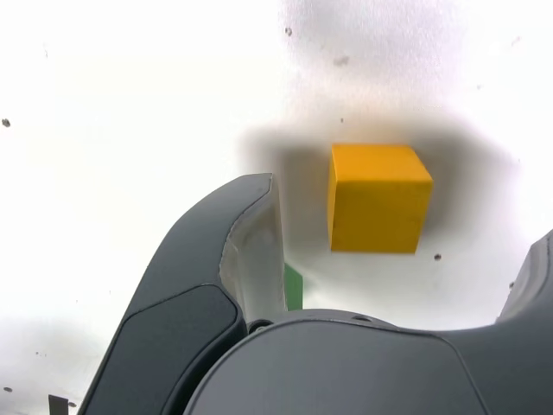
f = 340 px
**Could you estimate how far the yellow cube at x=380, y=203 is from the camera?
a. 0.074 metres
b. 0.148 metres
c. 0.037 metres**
b. 0.148 metres

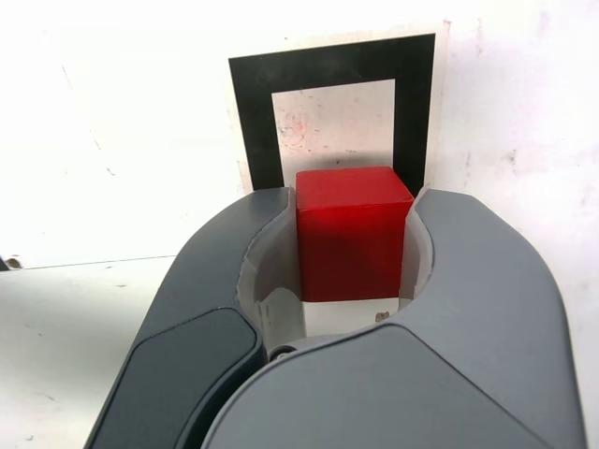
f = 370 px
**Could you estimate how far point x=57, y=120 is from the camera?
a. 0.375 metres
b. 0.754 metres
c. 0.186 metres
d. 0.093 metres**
c. 0.186 metres

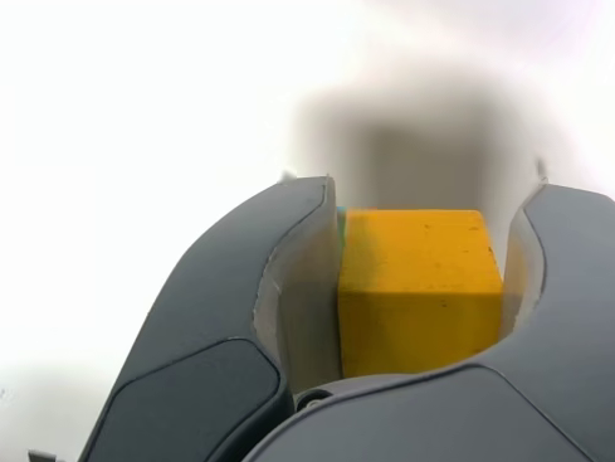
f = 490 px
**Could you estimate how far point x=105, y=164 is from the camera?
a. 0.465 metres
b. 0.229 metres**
b. 0.229 metres

